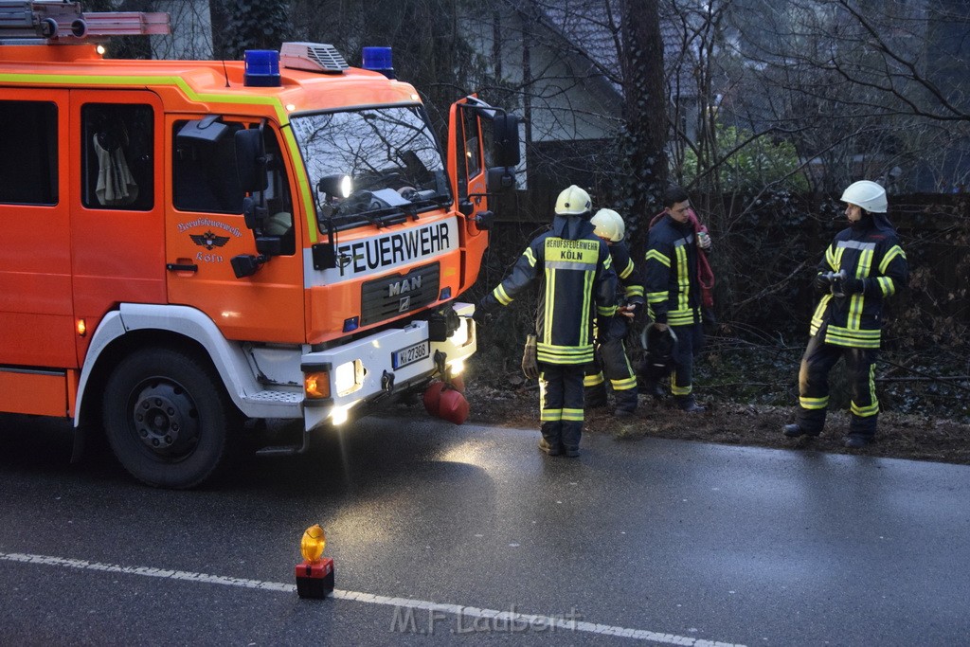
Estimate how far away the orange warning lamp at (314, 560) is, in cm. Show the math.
Endpoints: (315, 524), (318, 600)
Actual size ≈ 34.3 cm
Size in pixels = √((318 - 315)² + (600 - 524)²) = 76 px
Focal length ≈ 1100 px
Distance from the camera = focal length · actual size / size in pixels = 1100 · 34.3 / 76 = 496.4 cm
